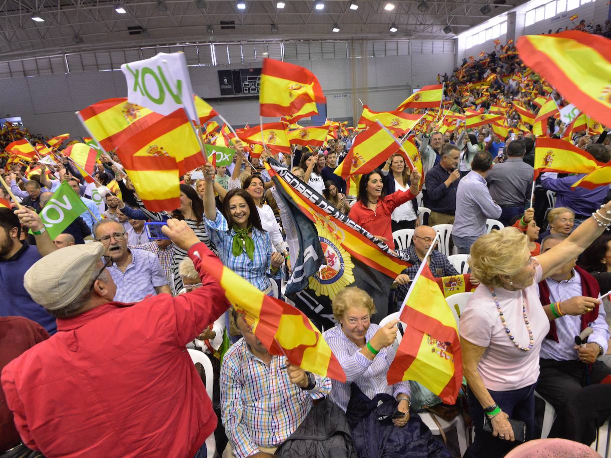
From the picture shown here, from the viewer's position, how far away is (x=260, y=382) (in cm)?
204

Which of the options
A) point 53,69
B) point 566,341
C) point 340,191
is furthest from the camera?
point 53,69

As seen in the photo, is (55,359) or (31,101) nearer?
(55,359)

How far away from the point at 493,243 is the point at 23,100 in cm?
2900

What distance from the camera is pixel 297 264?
247 cm

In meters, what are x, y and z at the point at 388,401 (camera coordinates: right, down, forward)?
(0.47, 0.99, 2.16)

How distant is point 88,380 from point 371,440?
1.47 m

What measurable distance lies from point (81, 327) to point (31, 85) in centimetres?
2811

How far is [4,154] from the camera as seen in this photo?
57.0ft

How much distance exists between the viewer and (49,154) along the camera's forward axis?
9432mm

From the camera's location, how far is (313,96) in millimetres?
3590

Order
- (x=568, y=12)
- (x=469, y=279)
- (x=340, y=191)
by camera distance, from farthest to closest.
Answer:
(x=568, y=12)
(x=340, y=191)
(x=469, y=279)

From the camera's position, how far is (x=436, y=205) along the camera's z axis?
4947 mm

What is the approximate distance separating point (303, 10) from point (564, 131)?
62.7 ft

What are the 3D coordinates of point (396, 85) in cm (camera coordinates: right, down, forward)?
(634, -1002, 2629)

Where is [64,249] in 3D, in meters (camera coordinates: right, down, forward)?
(-0.87, 0.07, 1.36)

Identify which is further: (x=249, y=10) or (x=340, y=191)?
(x=249, y=10)

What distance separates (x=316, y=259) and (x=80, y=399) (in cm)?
144

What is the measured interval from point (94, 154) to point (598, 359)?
630 centimetres

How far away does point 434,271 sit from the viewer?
3.24 m

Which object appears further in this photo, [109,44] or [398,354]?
[109,44]

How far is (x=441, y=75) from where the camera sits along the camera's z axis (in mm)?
27393

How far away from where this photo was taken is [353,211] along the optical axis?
3.91m
